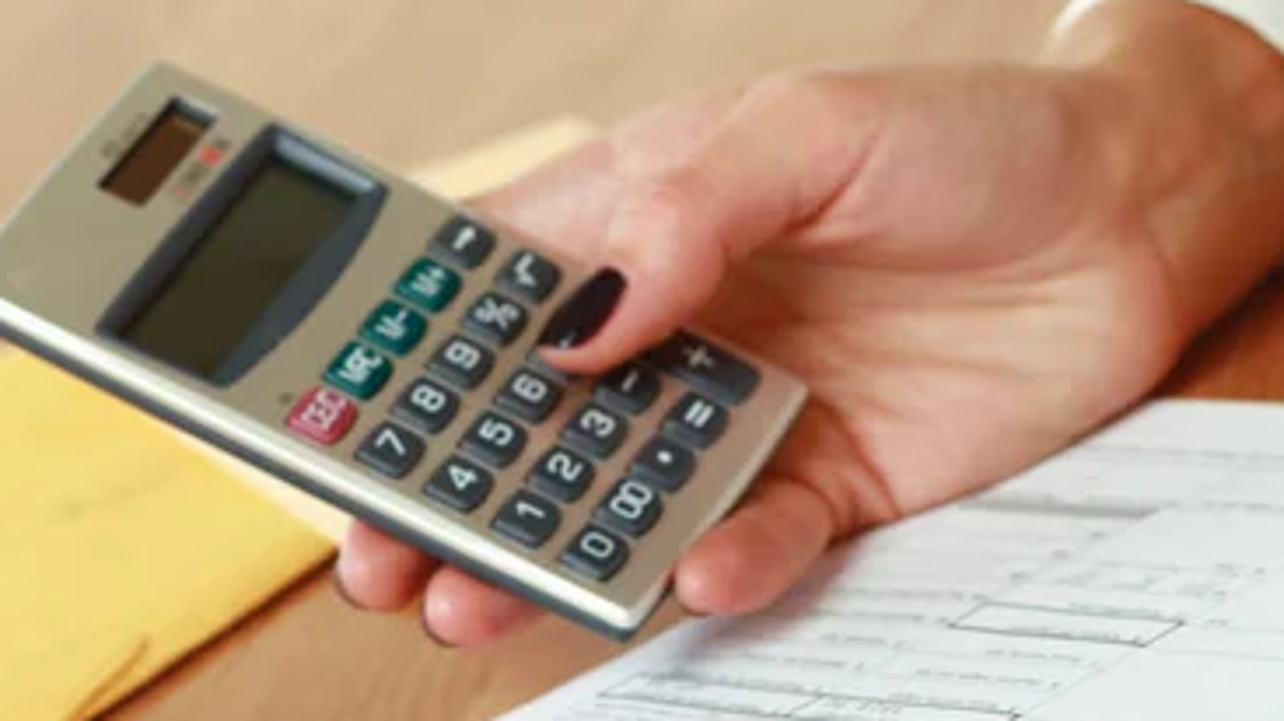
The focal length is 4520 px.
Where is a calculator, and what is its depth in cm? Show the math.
Location: (369, 351)
Edge pixels: (33, 190), (725, 512)
Size in pixels = √((725 − 33)² + (512 − 190)²) = 763 px
True size ≈ 11.9 cm
Depth = focal length × true size ÷ size in pixels = 4520 × 11.9 ÷ 763 = 70.5 cm
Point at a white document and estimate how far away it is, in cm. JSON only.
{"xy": [1121, 652], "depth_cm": 65.1}
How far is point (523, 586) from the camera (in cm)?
68.4
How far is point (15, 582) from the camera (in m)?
0.742
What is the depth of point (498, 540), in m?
0.684
